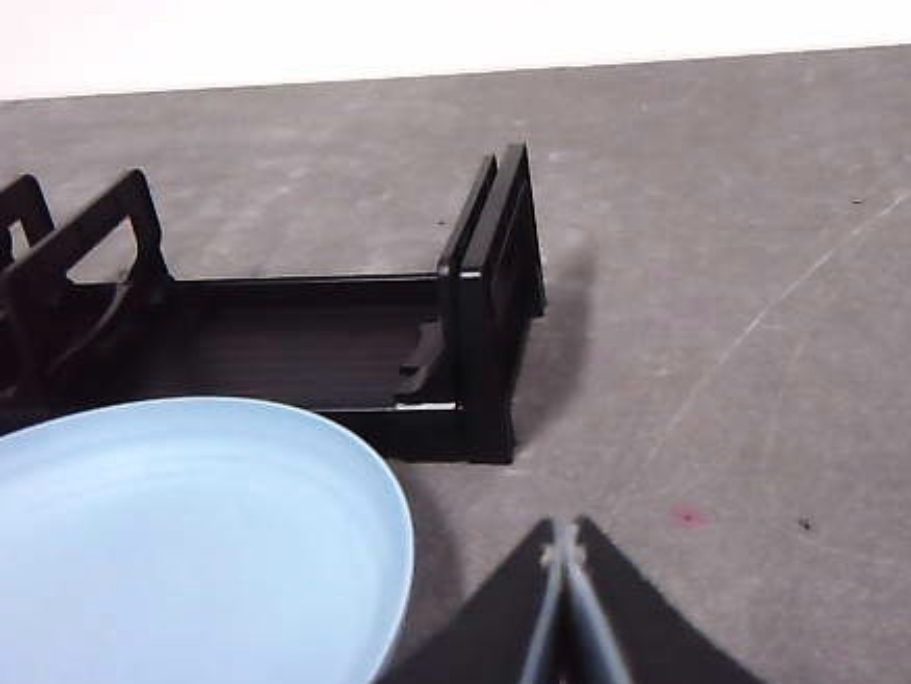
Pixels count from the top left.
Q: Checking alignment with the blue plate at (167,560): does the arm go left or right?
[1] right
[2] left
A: 2
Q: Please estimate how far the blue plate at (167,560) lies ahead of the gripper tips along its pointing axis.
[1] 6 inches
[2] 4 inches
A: 1
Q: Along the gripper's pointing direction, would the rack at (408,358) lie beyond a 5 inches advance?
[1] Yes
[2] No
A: 1
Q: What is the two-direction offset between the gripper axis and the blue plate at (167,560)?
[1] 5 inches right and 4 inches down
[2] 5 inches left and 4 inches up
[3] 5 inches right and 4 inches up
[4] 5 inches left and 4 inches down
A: 4
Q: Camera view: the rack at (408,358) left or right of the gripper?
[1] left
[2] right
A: 1
